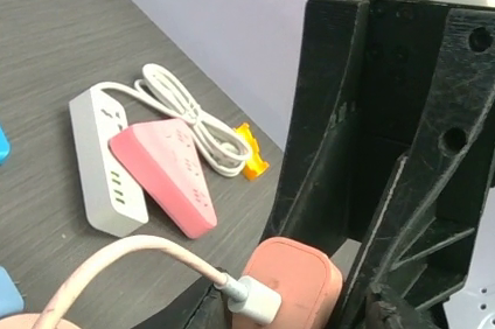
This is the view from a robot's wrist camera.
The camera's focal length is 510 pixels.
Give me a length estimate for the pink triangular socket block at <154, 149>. Around 0.124 m, longest side.
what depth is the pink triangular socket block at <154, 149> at 0.511 m.
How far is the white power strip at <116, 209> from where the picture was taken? It's 0.459 m away.
